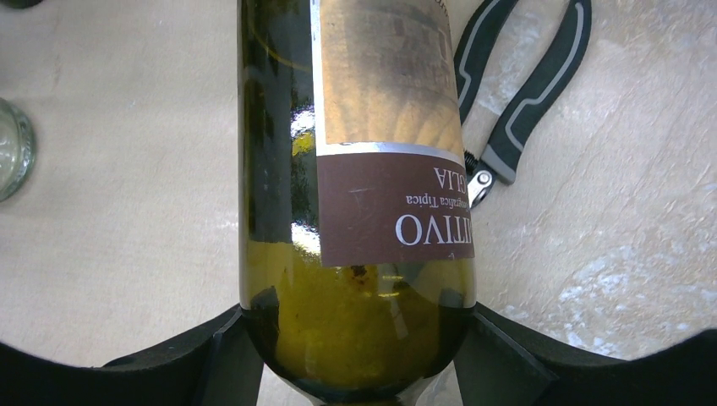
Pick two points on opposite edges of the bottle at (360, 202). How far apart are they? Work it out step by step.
Real span ≈ 6.3 cm
Endpoints: (242, 203), (467, 202)
Apparent span = √((467 - 242)² + (203 - 202)²) = 225 px
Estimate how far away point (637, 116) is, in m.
0.17
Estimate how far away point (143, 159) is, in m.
0.24
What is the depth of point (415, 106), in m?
0.10
